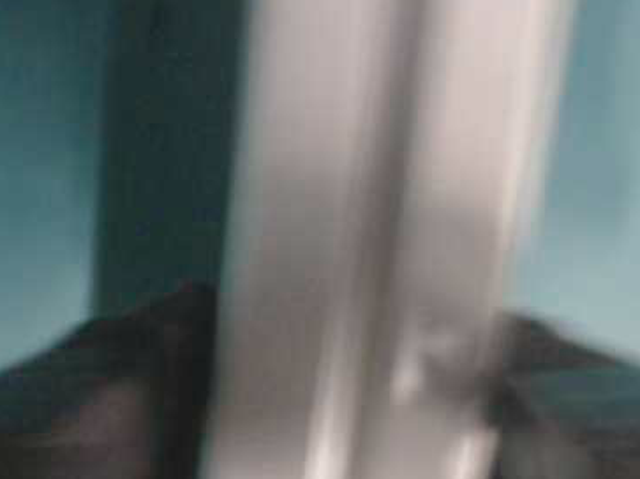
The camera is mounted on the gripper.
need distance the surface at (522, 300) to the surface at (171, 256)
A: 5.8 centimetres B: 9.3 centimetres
A

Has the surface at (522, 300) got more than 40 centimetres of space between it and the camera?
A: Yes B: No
B

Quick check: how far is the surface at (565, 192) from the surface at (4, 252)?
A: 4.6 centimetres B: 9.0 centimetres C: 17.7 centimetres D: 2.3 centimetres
B

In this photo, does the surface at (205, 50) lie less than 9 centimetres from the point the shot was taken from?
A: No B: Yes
A

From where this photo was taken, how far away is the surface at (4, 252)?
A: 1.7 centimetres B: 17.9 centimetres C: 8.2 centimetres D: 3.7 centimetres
B

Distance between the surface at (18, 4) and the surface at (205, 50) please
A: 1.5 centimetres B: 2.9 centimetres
B

